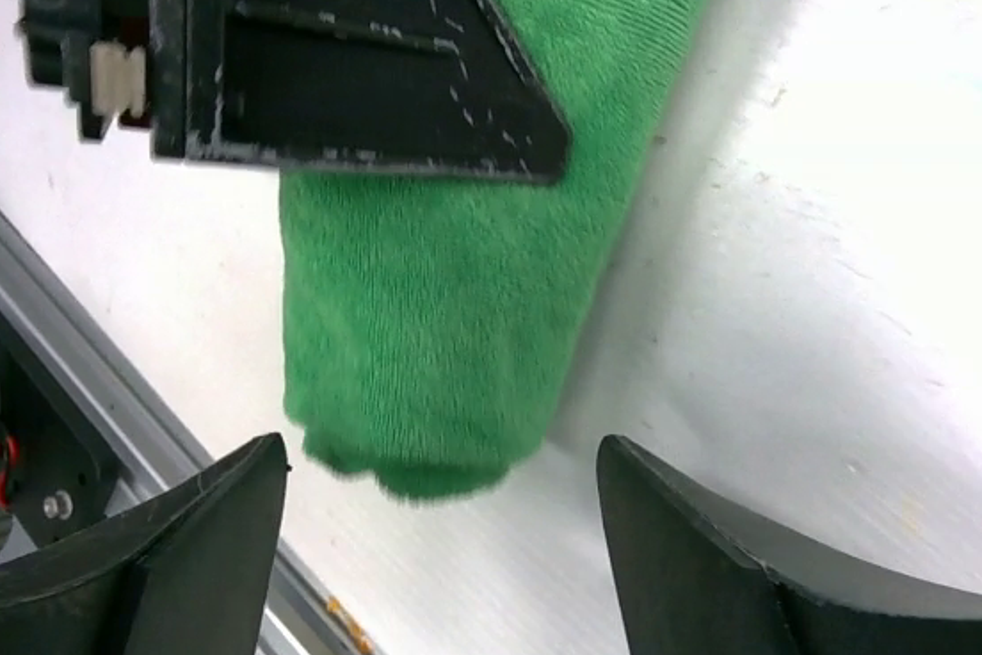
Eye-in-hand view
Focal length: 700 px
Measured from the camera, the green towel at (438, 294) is one hundred forty-one millimetres away.
